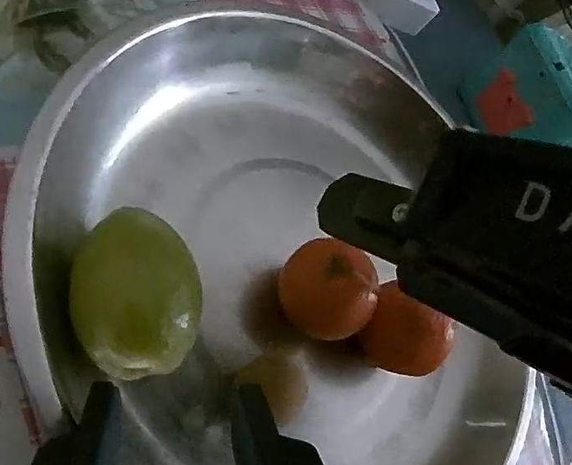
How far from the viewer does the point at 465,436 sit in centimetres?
20.8

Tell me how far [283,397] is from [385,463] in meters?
0.069

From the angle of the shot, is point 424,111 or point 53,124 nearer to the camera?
point 53,124

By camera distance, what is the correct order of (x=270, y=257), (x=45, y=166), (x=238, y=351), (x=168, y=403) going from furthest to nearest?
(x=270, y=257)
(x=238, y=351)
(x=168, y=403)
(x=45, y=166)

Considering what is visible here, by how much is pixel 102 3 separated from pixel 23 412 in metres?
0.173

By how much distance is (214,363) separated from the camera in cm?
16.9

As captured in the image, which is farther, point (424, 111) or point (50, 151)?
point (424, 111)

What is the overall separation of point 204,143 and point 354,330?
0.302 feet

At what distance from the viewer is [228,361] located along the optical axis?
17.2 cm

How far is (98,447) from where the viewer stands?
83mm

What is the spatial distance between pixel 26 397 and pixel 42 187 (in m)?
0.063

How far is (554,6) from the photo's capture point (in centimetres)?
44.9

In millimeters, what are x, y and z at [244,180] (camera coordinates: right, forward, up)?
(-16, 205, 21)

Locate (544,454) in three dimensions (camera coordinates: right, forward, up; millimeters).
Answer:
(161, 256, -124)

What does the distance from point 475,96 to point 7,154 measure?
29.4cm

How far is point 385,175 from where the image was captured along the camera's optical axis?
252 mm

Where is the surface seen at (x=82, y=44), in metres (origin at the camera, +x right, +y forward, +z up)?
(-0.080, 0.188, 0.079)

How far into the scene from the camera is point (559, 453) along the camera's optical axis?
271 millimetres

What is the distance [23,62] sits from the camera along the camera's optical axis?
170 mm

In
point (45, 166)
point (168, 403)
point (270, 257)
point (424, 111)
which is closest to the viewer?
point (45, 166)

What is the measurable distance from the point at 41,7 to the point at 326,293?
164 mm

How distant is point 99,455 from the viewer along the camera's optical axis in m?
0.082
